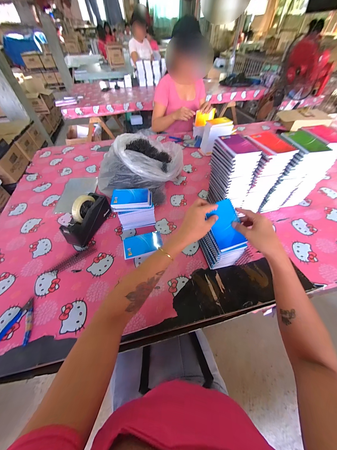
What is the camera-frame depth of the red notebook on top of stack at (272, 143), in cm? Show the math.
Edges: (248, 136), (297, 150)
Actual size across the view: about 15.7 cm
Apparent size = sqrt((297 - 248)^2 + (150 - 136)^2) = 51 px
Focal length: about 160 px
Depth = focal length * actual size / apparent size = 160 * 15.7 / 51 = 49.3 cm
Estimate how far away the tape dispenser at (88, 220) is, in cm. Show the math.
Edges: (104, 195), (68, 243)
Actual size across the view: about 22.5 cm
Apparent size = sqrt((104 - 68)^2 + (243 - 195)^2) = 60 px
Depth = focal length * actual size / apparent size = 160 * 22.5 / 60 = 60.0 cm
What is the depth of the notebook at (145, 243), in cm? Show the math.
Edges: (123, 249), (162, 241)
Actual size across the view: about 14.0 cm
Apparent size = sqrt((162 - 123)^2 + (249 - 241)^2) = 40 px
Depth = focal length * actual size / apparent size = 160 * 14.0 / 40 = 56.0 cm
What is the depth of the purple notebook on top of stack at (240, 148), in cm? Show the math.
Edges: (214, 142), (261, 151)
Actual size across the view: about 14.9 cm
Apparent size = sqrt((261 - 214)^2 + (151 - 142)^2) = 48 px
Depth = focal length * actual size / apparent size = 160 * 14.9 / 48 = 49.7 cm
